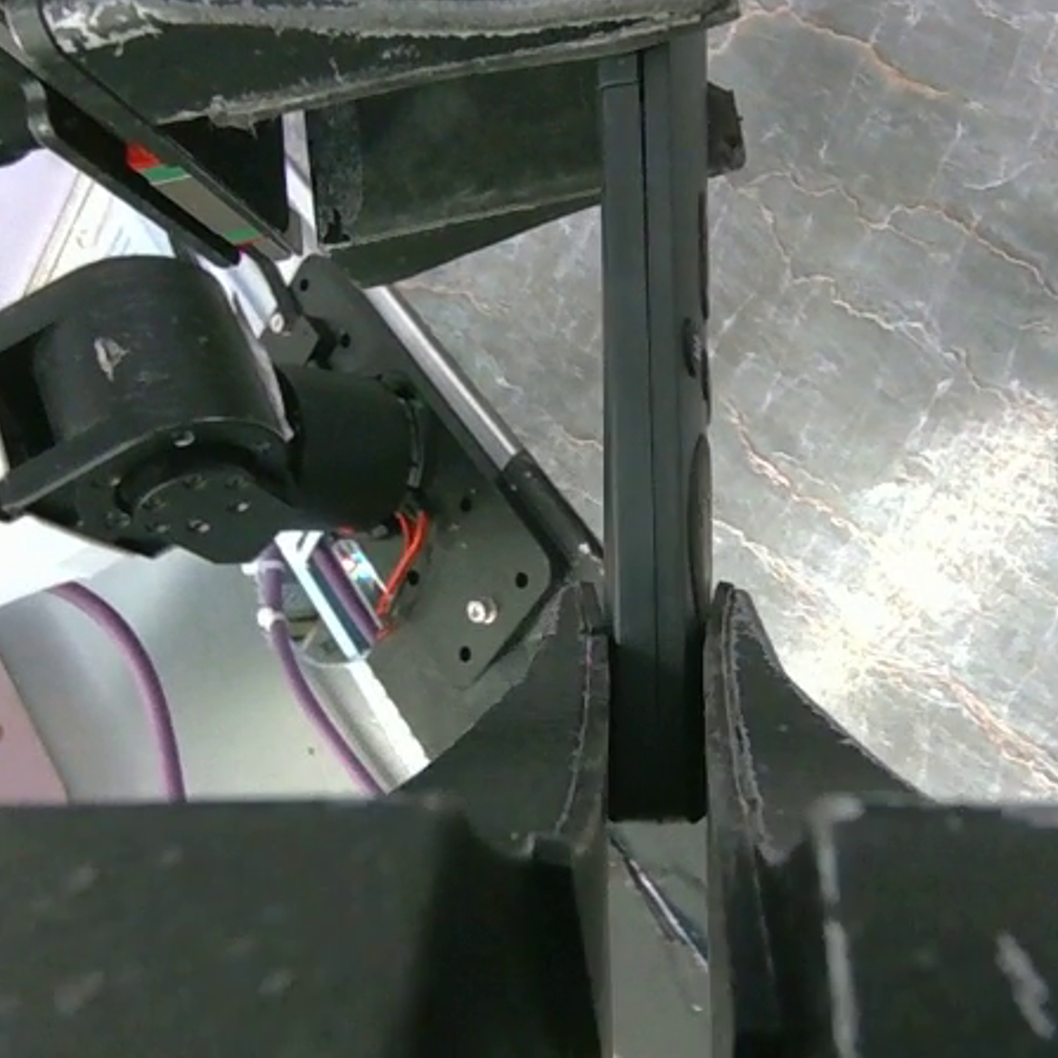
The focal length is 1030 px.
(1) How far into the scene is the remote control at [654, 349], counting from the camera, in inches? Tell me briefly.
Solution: Its depth is about 5.0in.
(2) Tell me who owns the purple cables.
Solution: Can't tell from the photo.
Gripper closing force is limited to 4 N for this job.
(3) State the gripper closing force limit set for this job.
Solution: 4 N
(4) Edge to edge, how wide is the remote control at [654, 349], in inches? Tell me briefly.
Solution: I'd estimate 0.5in.
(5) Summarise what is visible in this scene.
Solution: A long, slim dark object stands upright between two black gripper fingers in the foreground, with more worn black gripper parts near its far end. On the left are black robot-arm parts, a dark mounting plate, red wires and purple cables. A grey marbled surface with a bright patch of light fills the right side.
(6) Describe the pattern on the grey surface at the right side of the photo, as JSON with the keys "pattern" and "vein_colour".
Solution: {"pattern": "marbled, stone-like with irregular veins", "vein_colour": "brownish and whitish"}
